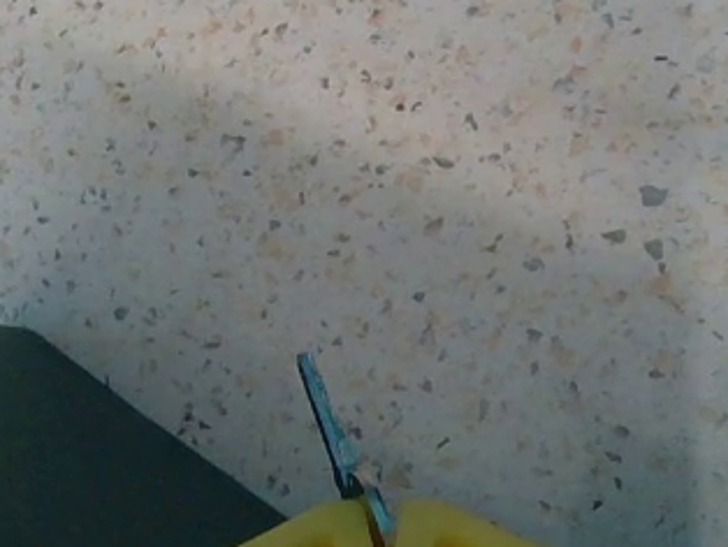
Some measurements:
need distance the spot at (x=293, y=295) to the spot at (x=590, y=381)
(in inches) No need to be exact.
2 in
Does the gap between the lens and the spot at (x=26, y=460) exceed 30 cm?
no
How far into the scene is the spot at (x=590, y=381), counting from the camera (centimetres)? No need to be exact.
15 cm
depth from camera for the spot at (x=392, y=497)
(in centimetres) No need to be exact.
16 cm
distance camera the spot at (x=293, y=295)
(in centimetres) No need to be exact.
18 cm
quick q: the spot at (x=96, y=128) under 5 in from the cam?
no
